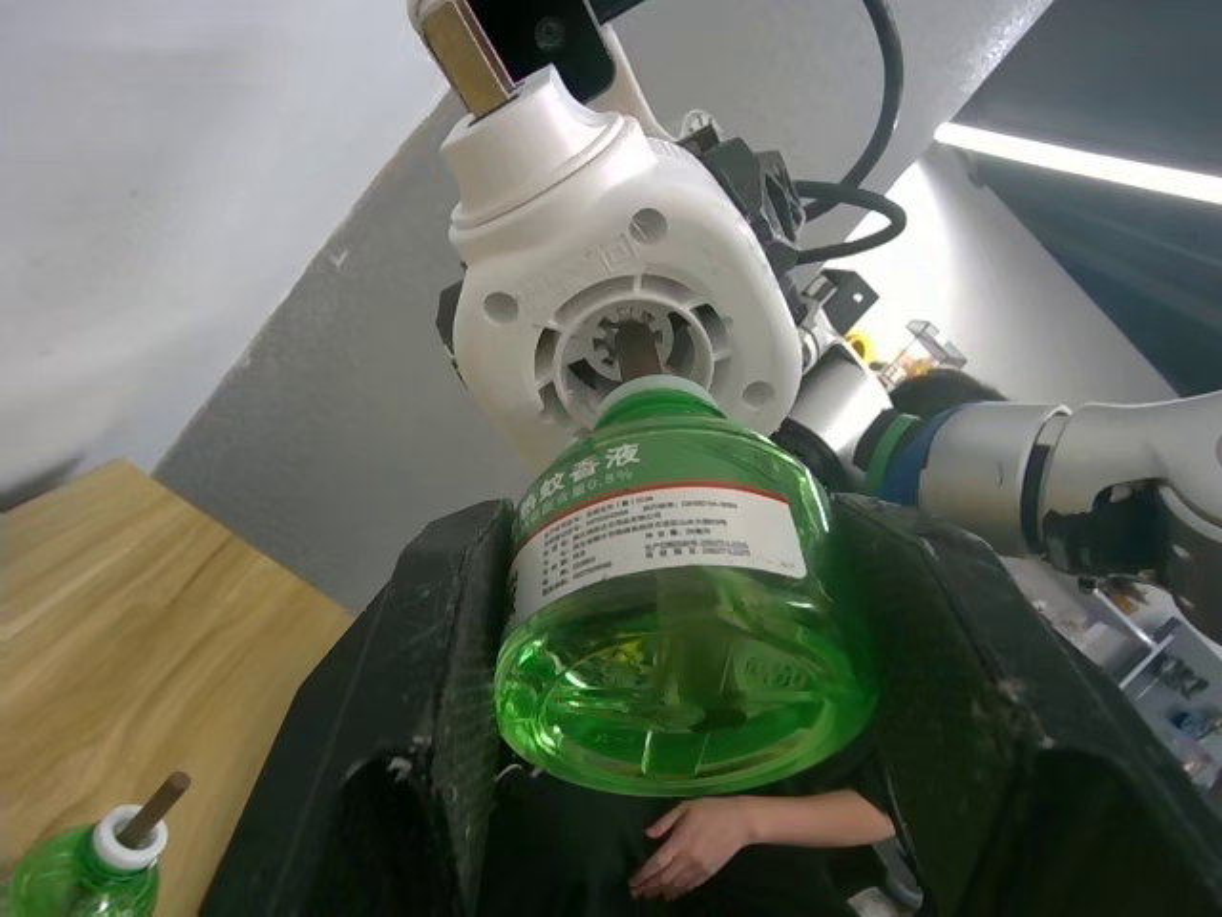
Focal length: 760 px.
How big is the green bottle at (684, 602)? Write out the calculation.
True size ≈ 5.3 cm
Edges: (684, 381), (684, 795)
Size in pixels = 795 - 381 = 414 px
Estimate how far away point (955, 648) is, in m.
0.064
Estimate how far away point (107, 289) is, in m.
0.399
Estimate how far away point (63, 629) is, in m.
0.352
